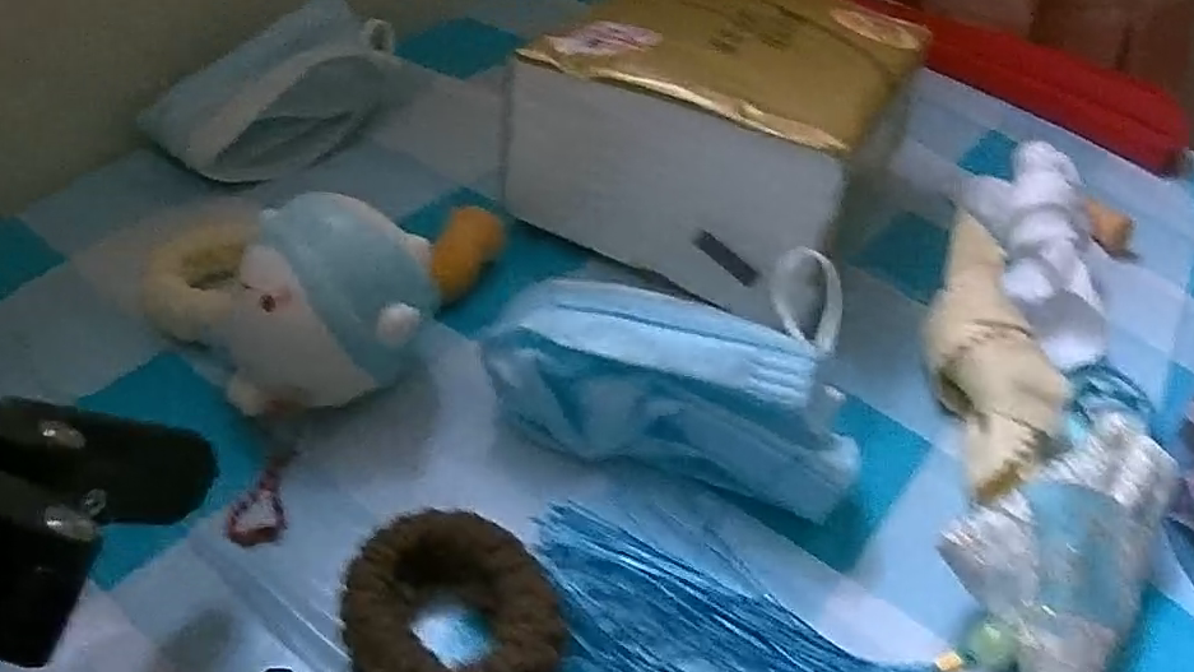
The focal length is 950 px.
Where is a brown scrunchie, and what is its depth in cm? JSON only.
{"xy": [426, 557], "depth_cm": 17.9}
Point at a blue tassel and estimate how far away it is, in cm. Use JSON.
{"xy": [673, 633], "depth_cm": 18.4}
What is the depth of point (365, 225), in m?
0.196
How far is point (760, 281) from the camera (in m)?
0.240
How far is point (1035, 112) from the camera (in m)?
0.390
